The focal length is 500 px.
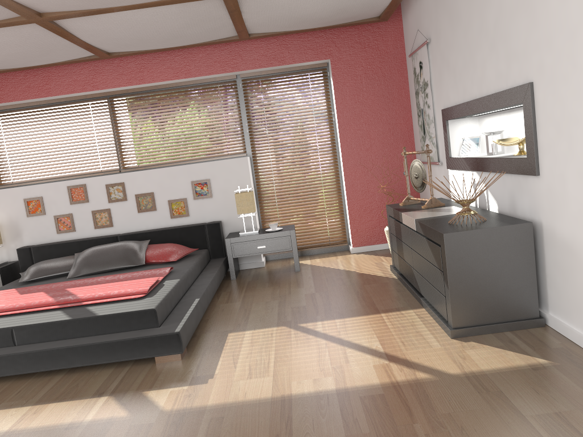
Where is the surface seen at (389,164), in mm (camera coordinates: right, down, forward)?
(1064, -583, 5469)

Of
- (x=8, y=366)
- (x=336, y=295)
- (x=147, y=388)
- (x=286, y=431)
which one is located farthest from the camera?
(x=336, y=295)

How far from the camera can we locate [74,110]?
219 inches

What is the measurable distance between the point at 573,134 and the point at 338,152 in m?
3.36

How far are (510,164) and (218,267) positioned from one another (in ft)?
9.21

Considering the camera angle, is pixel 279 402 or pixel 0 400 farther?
pixel 0 400

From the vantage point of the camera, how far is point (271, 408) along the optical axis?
7.72ft

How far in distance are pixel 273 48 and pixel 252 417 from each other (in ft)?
13.3

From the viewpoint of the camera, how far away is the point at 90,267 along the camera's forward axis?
15.2ft

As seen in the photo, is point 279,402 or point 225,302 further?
point 225,302

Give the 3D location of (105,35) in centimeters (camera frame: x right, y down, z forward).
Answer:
(-156, -153, 423)

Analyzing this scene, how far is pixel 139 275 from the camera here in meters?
4.16

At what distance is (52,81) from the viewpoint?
5346mm

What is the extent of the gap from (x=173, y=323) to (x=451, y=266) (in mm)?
1749

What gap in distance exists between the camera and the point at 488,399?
85.9 inches

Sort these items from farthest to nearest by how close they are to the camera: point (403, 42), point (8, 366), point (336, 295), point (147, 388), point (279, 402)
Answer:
point (403, 42), point (336, 295), point (8, 366), point (147, 388), point (279, 402)

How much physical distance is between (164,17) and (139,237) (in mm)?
2277

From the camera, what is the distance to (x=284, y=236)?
502 centimetres

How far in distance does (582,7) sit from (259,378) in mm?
2345

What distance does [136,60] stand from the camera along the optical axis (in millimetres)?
5325

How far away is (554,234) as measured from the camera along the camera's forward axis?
2713 millimetres

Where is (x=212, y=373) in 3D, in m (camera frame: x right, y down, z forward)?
(-0.44, 0.87, 2.84)

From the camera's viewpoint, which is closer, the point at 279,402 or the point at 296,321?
the point at 279,402
